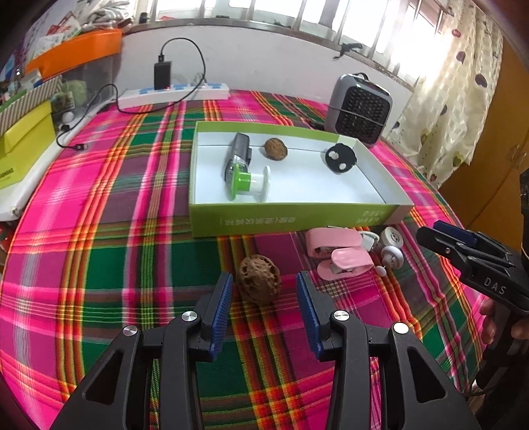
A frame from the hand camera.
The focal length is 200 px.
Question: Next: the black round case or the brown walnut, which is closer to the camera? Reply in plain English.
Answer: The brown walnut, by the look of it.

Question: I'm about to grab the brown walnut. How wide is it (millimeters)? Reply in plain English.
Answer: roughly 29 mm

Question: How distant is the brown walnut located at (260,278) from the shallow green box located at (297,218) (millimeters)? Reply in plain English.
Answer: They're about 62 mm apart.

